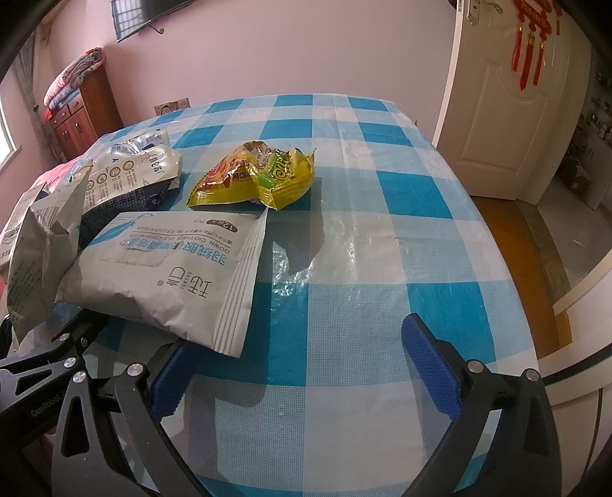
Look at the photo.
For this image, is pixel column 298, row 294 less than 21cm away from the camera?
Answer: yep
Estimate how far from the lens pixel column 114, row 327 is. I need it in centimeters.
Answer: Looks like 10.6cm.
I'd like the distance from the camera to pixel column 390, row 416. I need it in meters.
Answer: Pixel column 390, row 416 sits about 0.085m away.
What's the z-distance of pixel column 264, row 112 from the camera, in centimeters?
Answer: The camera is 27.6cm from pixel column 264, row 112.
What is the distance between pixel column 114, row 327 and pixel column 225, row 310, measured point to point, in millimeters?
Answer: That's roughly 90mm.
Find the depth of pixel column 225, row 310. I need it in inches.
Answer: The camera is 3.9in from pixel column 225, row 310.
